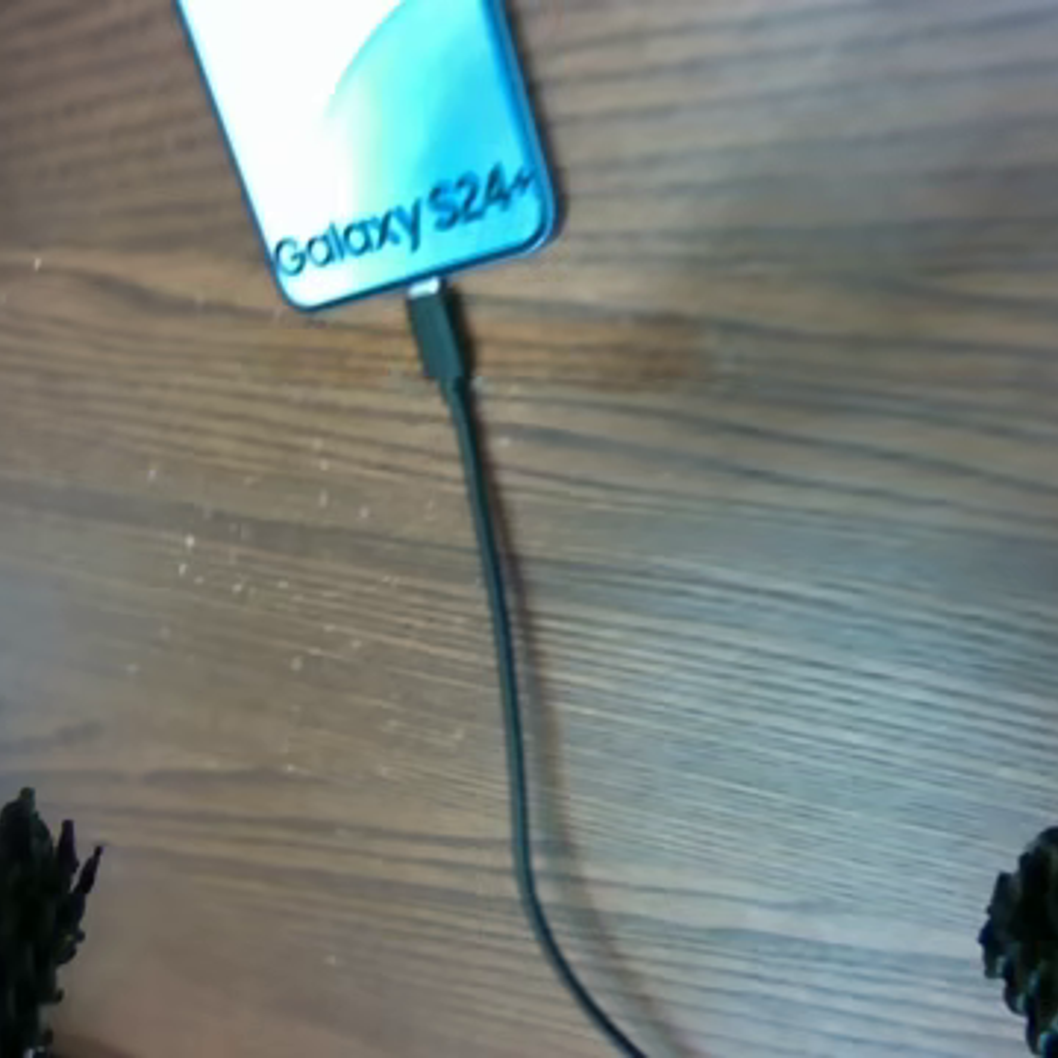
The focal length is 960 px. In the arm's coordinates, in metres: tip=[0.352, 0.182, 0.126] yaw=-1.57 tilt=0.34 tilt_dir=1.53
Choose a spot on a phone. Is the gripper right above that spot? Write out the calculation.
Phone: at (365, 89)
Going straight down, the gripper lands at: (769, 452)
Offset right in the picture ≈ -0.091 m
Offset up in the picture ≈ 0.074 m
Picture right, in the arm's axes = (cos(yaw), sin(yaw)) = (cos(-1.57), sin(-1.57)) = (0.001, -1.000)
Picture up, in the arm's axes = (-sin(yaw), cos(yaw)) = (1.000, 0.001)
Move = offset right * picture right + offset up * picture up = -0.091 * (0.001, -1.000) + 0.074 * (1.000, 0.001) = (0.074, 0.091) m
Target = tip + move = (0.352, 0.182) + (0.074, 0.091) = (0.426, 0.273) m
Length of the move = sqrt(0.074^2 + 0.091^2) = 0.117 m
Lined up (within 0.02 m)? 0.117 >= 0.02, so no
